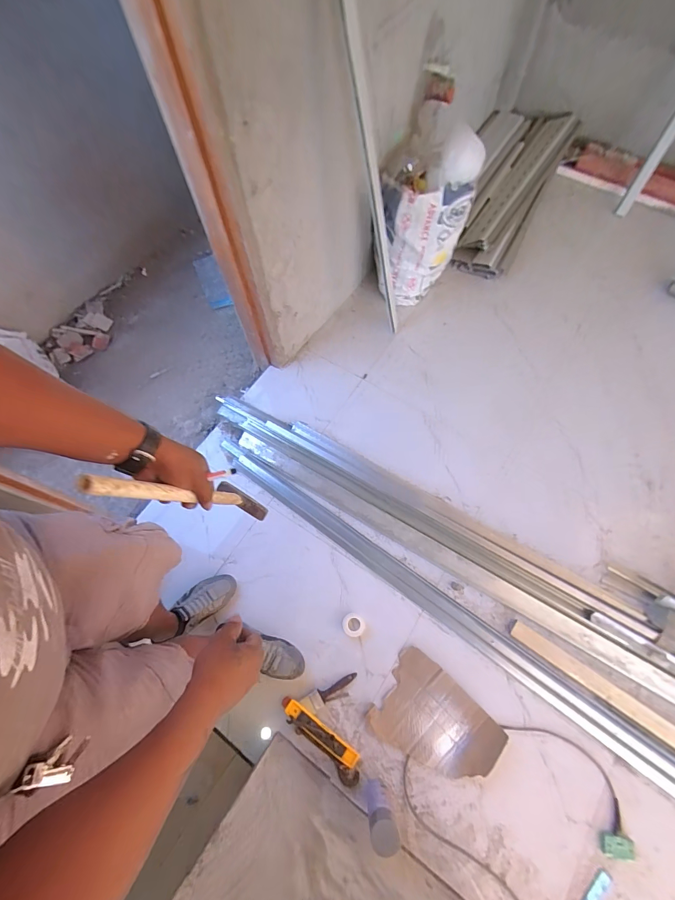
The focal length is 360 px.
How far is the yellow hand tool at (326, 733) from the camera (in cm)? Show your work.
Edge pixels: (282, 702), (358, 765)
Actual size parallel to the image plane ~ 26.7 cm
Apparent size = sqrt((358 - 282)**2 + (765 - 702)**2) = 99 px
Distance from the camera = focal length * actual size / apparent size = 360 * 26.7 / 99 = 97.1 cm
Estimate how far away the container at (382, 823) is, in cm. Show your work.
Edge pixels: (375, 779), (388, 858)
Actual size parallel to the image plane ~ 18.8 cm
Apparent size = sqrt((388 - 375)**2 + (858 - 779)**2) = 80 px
Distance from the camera = focal length * actual size / apparent size = 360 * 18.8 / 80 = 84.6 cm
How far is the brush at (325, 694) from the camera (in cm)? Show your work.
Edge pixels: (305, 708), (355, 672)
Actual size parallel to the image plane ~ 17.3 cm
Apparent size = sqrt((355 - 305)**2 + (708 - 672)**2) = 62 px
Distance from the camera = focal length * actual size / apparent size = 360 * 17.3 / 62 = 100.5 cm
